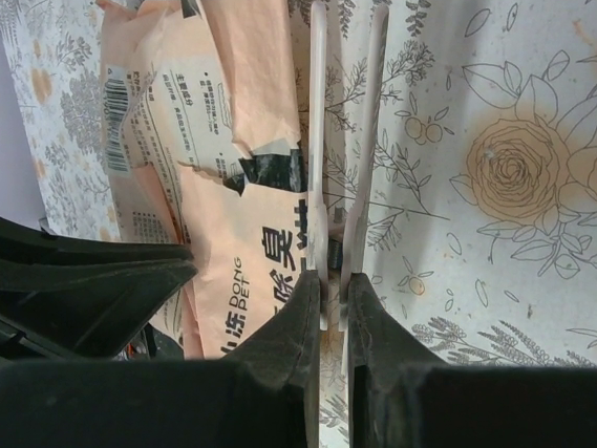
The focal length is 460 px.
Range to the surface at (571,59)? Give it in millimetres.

That's 143 millimeters.

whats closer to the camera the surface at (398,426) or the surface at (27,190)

It looks like the surface at (398,426) is nearer.

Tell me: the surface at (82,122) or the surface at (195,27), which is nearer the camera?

The closer one is the surface at (195,27).

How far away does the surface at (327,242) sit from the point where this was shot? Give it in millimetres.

It's about 143 millimeters away.

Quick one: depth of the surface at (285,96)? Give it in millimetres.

Around 199 millimeters.

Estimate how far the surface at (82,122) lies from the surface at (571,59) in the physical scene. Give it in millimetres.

Looks like 490 millimeters.

